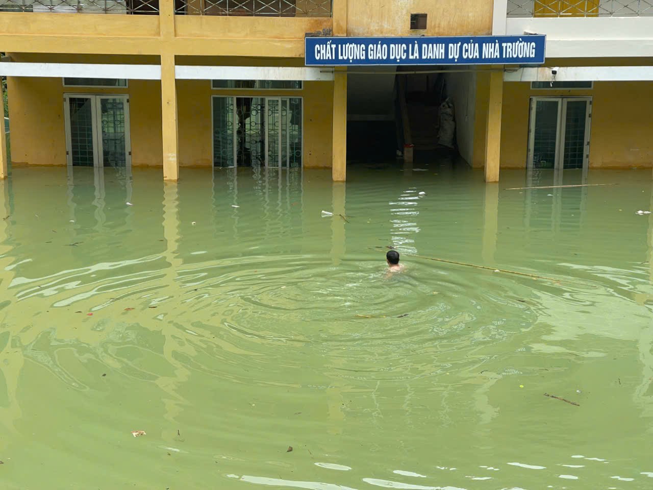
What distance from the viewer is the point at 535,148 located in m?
19.6

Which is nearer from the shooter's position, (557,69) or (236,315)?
(236,315)

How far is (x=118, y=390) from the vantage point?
5.83 meters

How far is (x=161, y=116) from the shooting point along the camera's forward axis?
19.1 m

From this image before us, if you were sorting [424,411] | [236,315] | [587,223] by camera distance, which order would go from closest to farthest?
[424,411] < [236,315] < [587,223]

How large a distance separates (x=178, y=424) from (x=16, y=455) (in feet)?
3.43

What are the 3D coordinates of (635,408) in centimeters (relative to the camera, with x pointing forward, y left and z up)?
(555, -226, -119)

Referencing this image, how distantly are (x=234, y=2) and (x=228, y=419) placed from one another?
15.7 metres

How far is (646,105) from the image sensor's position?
19.3 metres

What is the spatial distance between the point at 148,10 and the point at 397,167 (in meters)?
7.26

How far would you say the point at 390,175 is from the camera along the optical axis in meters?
18.2

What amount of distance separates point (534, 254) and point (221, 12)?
39.5 feet

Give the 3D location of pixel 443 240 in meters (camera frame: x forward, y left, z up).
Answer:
(10.98, -1.68, 0.07)

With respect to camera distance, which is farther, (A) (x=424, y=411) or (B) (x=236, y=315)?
(B) (x=236, y=315)

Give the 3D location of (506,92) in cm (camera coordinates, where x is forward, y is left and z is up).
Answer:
(1927, -457, 387)

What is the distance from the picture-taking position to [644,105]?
19281 mm

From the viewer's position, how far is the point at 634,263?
9.69 m

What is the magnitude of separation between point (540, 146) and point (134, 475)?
16.9 meters

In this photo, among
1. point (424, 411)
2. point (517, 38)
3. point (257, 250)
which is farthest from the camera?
point (517, 38)

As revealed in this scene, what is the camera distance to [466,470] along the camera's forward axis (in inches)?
184

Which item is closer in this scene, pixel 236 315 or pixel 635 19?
pixel 236 315

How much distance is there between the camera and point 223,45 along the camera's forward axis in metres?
16.0

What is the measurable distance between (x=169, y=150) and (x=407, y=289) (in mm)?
9517
